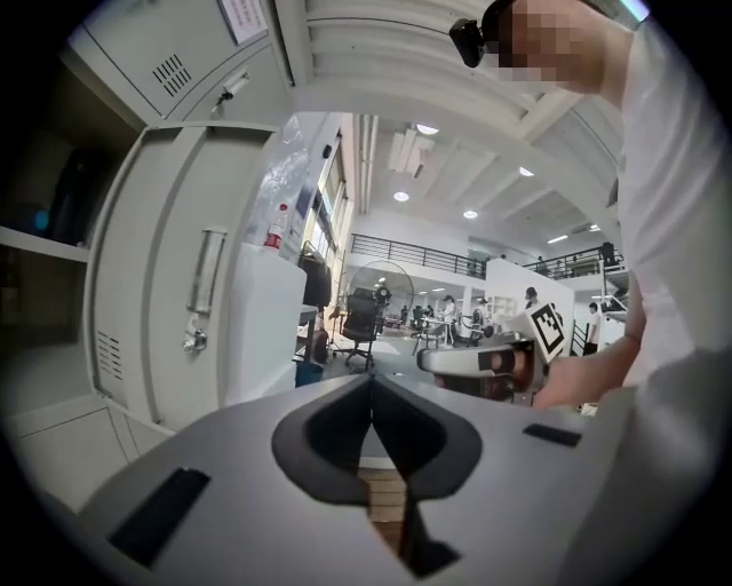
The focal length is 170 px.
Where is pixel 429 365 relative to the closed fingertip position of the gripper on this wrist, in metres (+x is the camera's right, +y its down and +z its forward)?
(0.054, 0.023, 0.057)

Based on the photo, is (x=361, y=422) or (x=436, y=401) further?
(x=361, y=422)

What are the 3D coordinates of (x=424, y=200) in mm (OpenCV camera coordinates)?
(1900, -3127, 5387)

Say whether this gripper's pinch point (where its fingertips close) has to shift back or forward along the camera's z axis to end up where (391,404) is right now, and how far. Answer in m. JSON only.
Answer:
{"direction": "back", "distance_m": 0.027}

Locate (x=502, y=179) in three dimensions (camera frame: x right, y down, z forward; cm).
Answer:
(367.3, -312.0, 356.8)

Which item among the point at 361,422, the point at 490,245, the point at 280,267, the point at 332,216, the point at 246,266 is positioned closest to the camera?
the point at 361,422

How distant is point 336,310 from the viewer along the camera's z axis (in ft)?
8.74

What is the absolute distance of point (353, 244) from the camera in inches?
229.79

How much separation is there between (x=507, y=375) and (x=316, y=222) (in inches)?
136.67

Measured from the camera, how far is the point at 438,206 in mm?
5464

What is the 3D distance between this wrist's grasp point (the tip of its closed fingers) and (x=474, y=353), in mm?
113

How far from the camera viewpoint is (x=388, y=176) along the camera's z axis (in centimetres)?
475.6

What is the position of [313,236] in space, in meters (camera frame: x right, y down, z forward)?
(-1.066, -1.079, 3.177)

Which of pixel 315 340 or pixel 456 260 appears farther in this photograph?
pixel 456 260

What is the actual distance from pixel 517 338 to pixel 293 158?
106.3 cm

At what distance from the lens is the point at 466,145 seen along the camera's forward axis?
10.301ft

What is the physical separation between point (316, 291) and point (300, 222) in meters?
0.83

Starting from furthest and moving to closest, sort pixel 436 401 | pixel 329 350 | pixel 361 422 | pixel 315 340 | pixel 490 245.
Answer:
pixel 490 245, pixel 329 350, pixel 315 340, pixel 361 422, pixel 436 401

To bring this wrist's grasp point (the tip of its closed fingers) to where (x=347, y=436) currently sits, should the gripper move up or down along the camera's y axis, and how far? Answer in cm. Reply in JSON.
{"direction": "down", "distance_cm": 2.3}

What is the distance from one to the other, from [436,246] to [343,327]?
458.3 centimetres

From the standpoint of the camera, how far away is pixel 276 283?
1.936 ft

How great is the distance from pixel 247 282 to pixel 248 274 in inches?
0.92

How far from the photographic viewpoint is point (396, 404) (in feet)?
0.26

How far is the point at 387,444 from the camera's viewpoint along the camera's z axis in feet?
0.27

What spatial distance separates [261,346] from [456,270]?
602.5 cm

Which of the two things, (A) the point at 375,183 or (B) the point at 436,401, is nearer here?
(B) the point at 436,401

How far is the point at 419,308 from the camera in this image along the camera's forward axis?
16.616 ft
